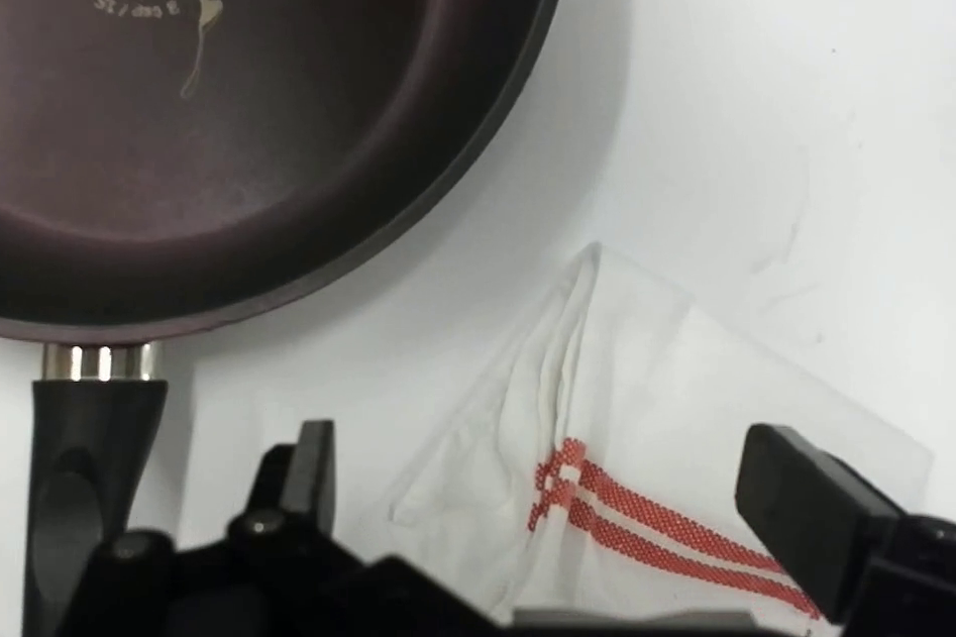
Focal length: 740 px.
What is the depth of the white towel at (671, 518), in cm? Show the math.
True size ≈ 16.3 cm
Edge pixels: (472, 392), (816, 611)
Size in the image = sqrt((816 - 472)^2 + (611 - 392)^2) = 408 px
Distance = focal length * true size / size in the image = 740 * 16.3 / 408 = 29.6 cm
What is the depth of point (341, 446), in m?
0.299
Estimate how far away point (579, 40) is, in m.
0.302
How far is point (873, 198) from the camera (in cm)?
30.5
